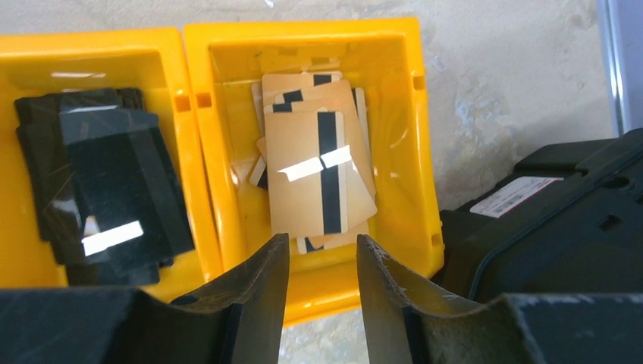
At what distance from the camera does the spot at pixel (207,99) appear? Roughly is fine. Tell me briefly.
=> 15 cm or so.
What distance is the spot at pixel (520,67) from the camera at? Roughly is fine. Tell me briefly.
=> Depth: 28 cm.
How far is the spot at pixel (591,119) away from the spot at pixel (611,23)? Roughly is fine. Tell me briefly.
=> It's about 9 cm.
